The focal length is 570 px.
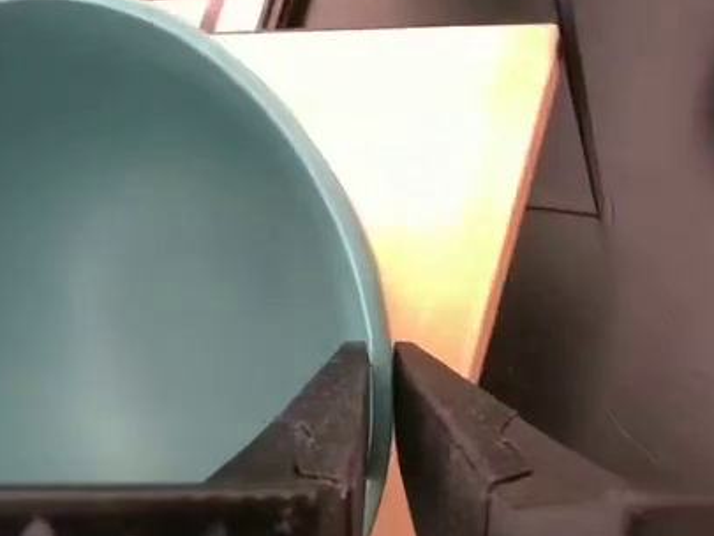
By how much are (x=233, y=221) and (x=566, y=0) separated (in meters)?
0.112

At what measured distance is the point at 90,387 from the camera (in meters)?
0.163

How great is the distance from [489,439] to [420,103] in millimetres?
133

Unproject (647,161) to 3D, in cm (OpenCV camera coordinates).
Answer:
(14.5, -5.4, 29.3)

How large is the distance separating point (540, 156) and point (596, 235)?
0.178 ft

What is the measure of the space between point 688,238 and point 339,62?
188 millimetres

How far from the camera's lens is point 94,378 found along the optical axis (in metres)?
0.163

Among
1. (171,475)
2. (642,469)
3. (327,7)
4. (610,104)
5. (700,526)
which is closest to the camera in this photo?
(700,526)

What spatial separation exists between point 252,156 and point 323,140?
0.068m

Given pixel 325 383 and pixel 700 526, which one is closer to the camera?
pixel 700 526

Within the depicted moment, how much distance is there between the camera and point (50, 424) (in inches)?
6.24

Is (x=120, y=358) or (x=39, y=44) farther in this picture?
(x=120, y=358)

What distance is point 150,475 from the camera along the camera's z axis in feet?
0.508

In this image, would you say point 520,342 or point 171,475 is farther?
point 520,342

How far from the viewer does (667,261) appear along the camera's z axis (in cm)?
27.7

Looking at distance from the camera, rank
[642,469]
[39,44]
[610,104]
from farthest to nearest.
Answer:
[610,104], [642,469], [39,44]

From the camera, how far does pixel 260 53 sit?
217mm

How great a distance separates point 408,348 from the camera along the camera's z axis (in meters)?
0.102

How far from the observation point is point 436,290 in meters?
0.163

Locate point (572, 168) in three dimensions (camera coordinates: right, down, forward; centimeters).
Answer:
(11.3, -5.3, 30.8)

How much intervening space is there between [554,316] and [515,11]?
18.8cm

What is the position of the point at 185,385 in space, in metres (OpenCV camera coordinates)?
(-0.048, 0.033, 0.159)

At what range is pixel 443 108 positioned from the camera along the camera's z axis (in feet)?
0.578
